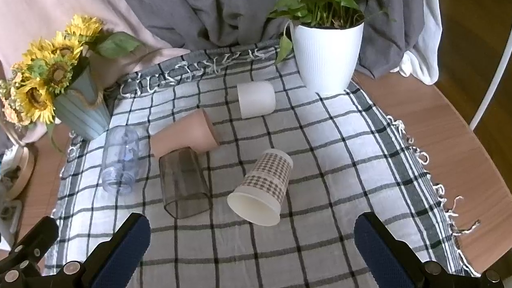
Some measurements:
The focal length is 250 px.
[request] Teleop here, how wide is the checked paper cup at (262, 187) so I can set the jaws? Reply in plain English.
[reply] Close to 2.4 inches.
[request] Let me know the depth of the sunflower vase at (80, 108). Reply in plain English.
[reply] Depth: 17.9 inches.
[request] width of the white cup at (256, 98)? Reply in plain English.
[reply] Somewhere near 2.7 inches.
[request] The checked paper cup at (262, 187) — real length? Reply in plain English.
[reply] Best guess, 4.3 inches.
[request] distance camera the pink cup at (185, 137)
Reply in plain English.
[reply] 15.7 inches from the camera.
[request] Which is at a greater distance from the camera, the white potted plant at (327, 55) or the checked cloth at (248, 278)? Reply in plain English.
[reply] The white potted plant, I'd say.
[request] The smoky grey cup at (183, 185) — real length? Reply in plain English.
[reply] About 4.2 inches, I think.
